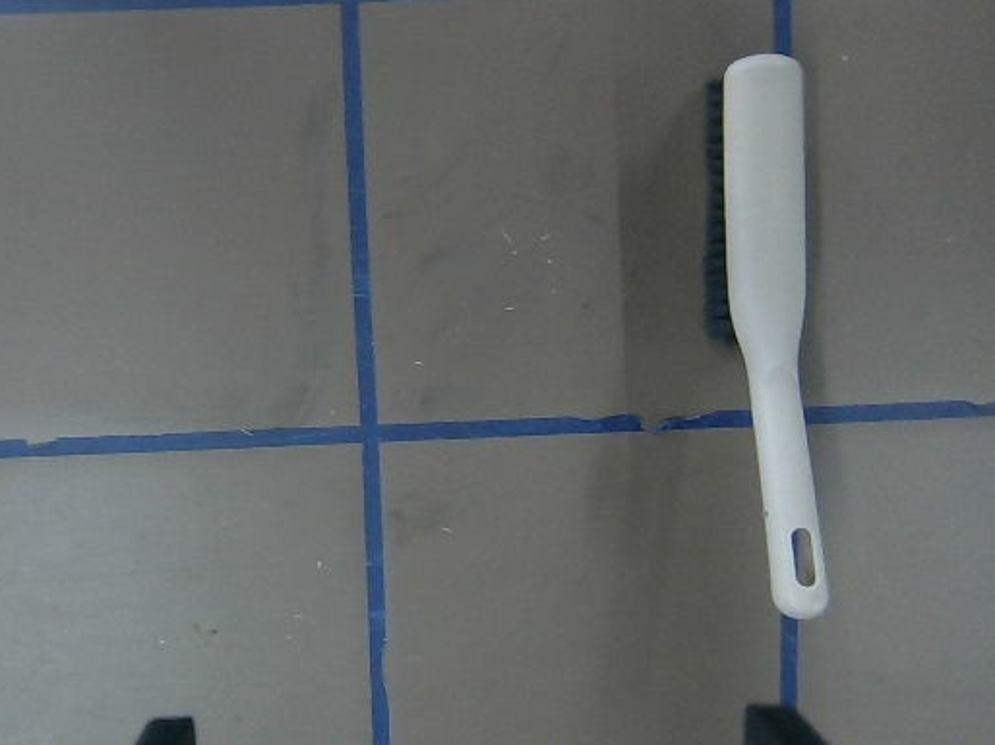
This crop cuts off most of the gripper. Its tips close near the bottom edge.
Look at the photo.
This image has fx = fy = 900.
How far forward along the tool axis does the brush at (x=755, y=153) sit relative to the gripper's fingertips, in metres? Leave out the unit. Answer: 0.300
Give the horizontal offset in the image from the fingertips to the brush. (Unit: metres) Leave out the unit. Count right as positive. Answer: 0.162
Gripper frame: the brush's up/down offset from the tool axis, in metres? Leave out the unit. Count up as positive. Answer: 0.153
